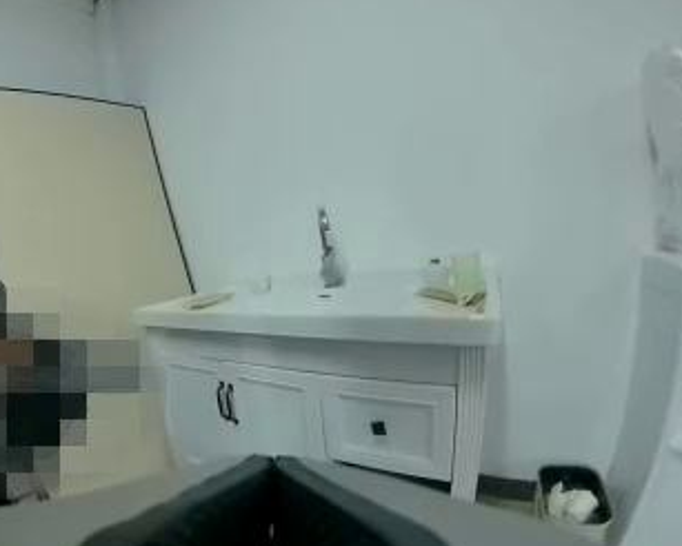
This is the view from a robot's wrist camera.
how much farther the surface at (81, 47) is than the surface at (429, 420): 787mm
closer to viewer the surface at (447, 325) vs the surface at (38, 300): the surface at (447, 325)
the surface at (283, 342) depth value: 738mm
front-most of the surface at (392, 413), the surface at (112, 36): the surface at (392, 413)
